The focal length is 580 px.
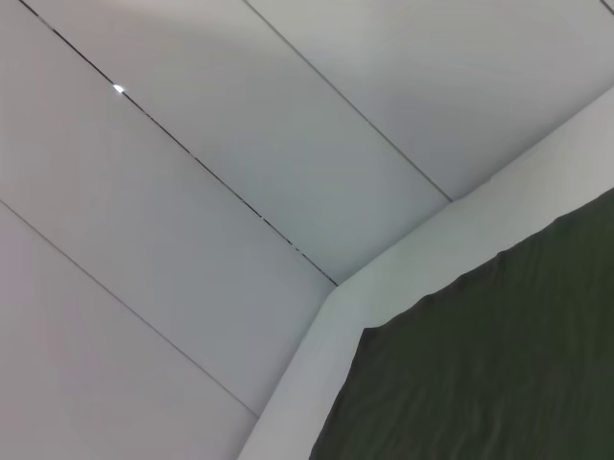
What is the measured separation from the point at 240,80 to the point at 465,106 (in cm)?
43.4

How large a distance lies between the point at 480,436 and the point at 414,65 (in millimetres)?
648

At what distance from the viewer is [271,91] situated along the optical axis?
3.656 ft

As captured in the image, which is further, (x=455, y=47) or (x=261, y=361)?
(x=261, y=361)

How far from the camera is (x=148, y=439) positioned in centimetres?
97.3

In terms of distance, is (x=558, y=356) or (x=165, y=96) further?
(x=165, y=96)

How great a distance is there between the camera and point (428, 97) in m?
0.990

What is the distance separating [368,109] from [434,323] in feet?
1.497

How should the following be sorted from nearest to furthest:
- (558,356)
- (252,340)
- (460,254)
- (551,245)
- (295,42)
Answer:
1. (558,356)
2. (551,245)
3. (460,254)
4. (295,42)
5. (252,340)

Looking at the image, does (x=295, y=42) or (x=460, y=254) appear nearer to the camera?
(x=460, y=254)

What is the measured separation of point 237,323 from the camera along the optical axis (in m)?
1.178

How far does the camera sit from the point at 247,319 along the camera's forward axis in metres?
1.196

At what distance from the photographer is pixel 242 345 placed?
1.160 meters

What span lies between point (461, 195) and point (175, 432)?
66.1cm

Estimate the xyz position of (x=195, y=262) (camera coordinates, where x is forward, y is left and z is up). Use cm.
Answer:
(118.7, 24.0, -6.0)

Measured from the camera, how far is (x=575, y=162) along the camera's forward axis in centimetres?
77.4

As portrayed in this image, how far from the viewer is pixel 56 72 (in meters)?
1.199

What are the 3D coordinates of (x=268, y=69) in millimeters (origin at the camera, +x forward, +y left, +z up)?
(1088, 83, 305)

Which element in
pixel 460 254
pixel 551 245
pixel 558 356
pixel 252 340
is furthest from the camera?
pixel 252 340

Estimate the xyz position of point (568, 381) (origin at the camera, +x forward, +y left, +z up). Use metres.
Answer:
(0.463, -0.202, -0.118)

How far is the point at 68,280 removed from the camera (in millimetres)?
1031

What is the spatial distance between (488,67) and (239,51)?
0.453m

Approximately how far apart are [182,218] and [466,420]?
823mm
